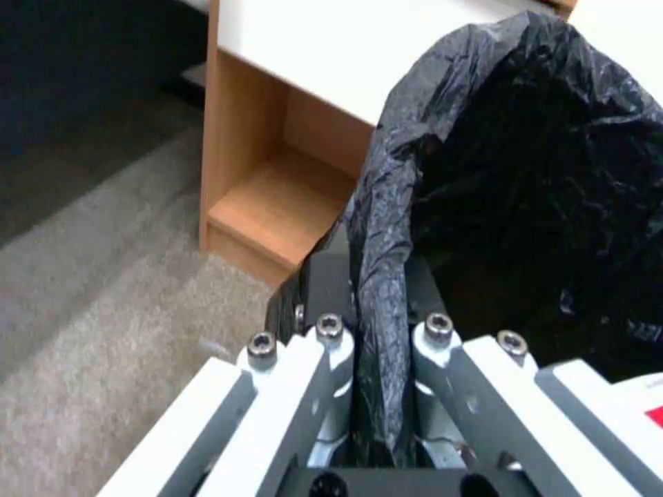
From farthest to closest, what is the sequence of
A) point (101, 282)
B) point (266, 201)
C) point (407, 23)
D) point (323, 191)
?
point (323, 191) > point (266, 201) > point (101, 282) > point (407, 23)

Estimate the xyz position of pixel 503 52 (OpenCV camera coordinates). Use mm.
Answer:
(68, -57, 131)

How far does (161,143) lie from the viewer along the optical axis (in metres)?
0.782

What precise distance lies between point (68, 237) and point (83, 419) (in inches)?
10.34

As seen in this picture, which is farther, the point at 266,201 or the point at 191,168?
the point at 191,168

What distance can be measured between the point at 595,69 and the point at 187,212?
656 millimetres

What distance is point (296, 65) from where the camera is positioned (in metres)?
0.421

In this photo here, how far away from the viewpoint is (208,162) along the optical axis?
0.531 meters

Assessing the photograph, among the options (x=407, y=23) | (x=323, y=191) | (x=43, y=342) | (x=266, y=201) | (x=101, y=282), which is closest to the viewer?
(x=407, y=23)

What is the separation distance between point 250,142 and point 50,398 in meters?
0.411

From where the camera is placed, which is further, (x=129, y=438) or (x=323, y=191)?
(x=323, y=191)

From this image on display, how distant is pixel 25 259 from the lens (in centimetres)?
50.4

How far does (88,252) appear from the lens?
1.787 feet

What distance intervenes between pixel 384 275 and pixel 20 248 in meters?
0.643

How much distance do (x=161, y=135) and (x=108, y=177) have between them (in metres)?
0.174

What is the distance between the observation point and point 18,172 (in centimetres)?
60.3

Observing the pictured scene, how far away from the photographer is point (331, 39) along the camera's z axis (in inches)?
15.53

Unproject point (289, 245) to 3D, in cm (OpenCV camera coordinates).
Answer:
(-7.1, -0.3, 58.3)

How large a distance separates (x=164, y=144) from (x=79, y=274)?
0.344 meters

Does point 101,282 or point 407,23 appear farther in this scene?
point 101,282

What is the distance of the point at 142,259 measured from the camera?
22.29 inches

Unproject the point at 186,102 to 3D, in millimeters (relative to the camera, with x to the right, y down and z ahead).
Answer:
(-404, -305, 939)

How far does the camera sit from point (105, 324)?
18.86 inches
